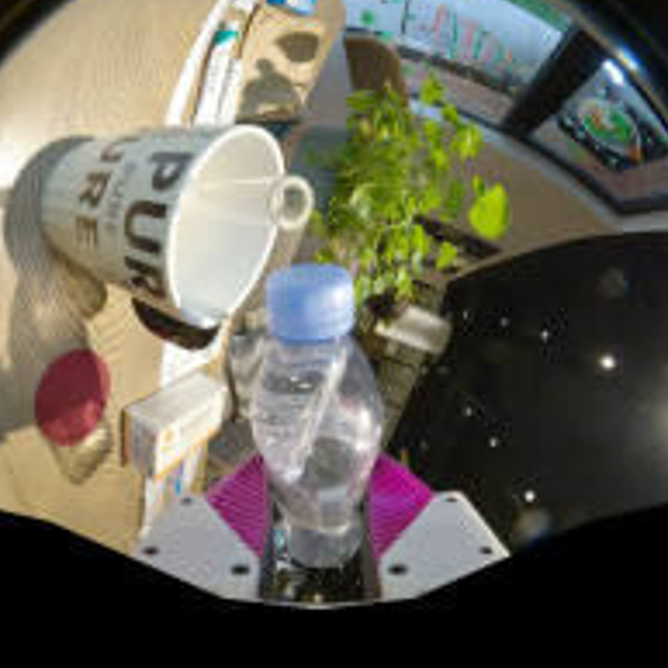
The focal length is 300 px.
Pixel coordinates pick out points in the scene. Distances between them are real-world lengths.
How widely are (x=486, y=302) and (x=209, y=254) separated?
4812mm

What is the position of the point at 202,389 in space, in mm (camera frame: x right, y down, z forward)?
(-169, 72, 359)

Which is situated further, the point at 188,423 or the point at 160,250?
the point at 188,423

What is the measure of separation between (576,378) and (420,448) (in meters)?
3.652

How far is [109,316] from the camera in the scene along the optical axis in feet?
0.643

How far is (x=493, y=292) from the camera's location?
4079 mm

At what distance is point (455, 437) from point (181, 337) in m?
4.766

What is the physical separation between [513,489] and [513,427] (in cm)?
74.9

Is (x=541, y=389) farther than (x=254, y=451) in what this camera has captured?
Yes

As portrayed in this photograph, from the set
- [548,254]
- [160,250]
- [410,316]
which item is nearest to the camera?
[160,250]

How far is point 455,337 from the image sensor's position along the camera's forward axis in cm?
501.1

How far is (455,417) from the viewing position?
4.406 meters

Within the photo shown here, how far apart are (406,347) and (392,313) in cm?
460.9

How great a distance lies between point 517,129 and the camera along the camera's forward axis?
1.090 m

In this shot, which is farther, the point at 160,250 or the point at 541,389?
the point at 541,389

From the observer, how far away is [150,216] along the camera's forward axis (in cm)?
7.5

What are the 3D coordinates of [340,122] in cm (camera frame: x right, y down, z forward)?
(4.0, -89.9, 105.8)

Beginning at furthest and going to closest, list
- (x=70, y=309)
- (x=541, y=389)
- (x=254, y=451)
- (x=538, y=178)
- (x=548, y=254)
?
(x=548, y=254), (x=541, y=389), (x=538, y=178), (x=254, y=451), (x=70, y=309)

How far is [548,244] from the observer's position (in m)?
2.228

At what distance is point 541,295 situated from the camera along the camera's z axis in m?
2.919

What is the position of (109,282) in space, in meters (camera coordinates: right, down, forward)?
(-0.101, -0.024, 0.107)

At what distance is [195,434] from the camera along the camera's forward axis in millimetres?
329

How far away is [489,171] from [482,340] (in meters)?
3.084
